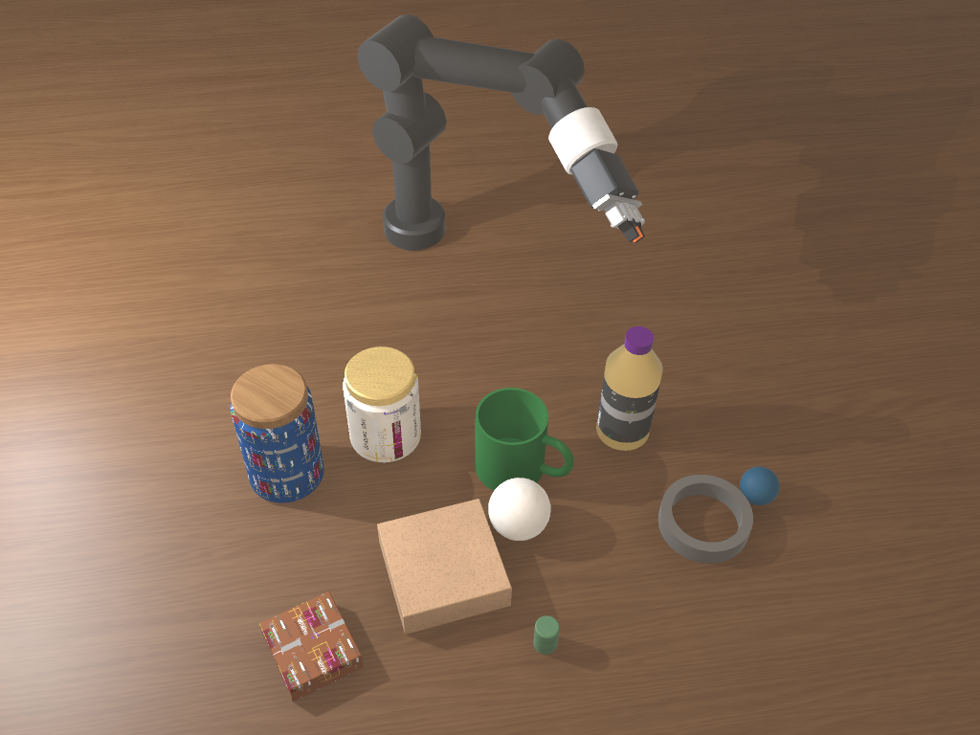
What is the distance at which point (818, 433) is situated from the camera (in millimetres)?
1239

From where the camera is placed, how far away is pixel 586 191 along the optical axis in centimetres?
122.5

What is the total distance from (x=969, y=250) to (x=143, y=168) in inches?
46.57

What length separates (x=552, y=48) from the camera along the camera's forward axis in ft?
4.149

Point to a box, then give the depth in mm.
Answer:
(311, 646), 1022 mm

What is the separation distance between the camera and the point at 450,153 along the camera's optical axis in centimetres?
157.6

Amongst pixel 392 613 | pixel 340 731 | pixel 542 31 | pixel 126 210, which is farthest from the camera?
pixel 542 31

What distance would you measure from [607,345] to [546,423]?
234 mm

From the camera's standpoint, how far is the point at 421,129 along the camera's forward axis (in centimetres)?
129.9

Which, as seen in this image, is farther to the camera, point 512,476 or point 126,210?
point 126,210

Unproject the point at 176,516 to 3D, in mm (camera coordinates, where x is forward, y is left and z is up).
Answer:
(1149, 343, -163)

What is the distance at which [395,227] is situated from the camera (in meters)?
1.413

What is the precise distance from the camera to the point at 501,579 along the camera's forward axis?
3.482 feet

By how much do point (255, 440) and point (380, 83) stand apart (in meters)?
0.464

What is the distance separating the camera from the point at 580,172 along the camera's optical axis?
4.028ft

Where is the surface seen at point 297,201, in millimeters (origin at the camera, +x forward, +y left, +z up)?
(1498, 275, 237)

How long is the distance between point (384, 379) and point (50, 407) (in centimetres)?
42.5

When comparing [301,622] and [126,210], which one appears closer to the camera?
[301,622]
